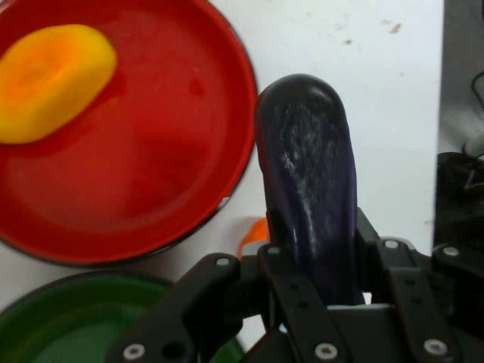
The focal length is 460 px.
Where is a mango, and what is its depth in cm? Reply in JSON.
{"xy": [49, 80], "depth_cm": 34.0}
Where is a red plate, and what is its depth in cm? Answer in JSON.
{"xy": [150, 165], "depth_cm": 36.9}
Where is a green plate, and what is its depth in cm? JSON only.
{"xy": [60, 325], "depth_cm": 33.5}
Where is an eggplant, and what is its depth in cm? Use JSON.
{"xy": [310, 189], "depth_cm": 16.9}
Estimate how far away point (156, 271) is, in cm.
35.3
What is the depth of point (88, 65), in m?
0.352
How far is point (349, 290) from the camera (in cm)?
16.5
